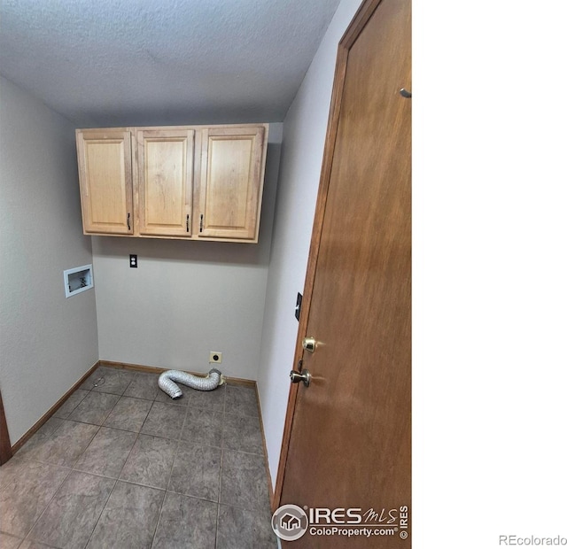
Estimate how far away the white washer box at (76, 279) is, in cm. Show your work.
Edge pixels: (64, 284), (93, 277)
Actual span ≈ 24.1 cm
Apparent span = sqrt((93 - 64)^2 + (284 - 277)^2) = 30 px
Focal length ≈ 210 px
Depth = focal length * actual span / apparent span = 210 * 24.1 / 30 = 168.7 cm
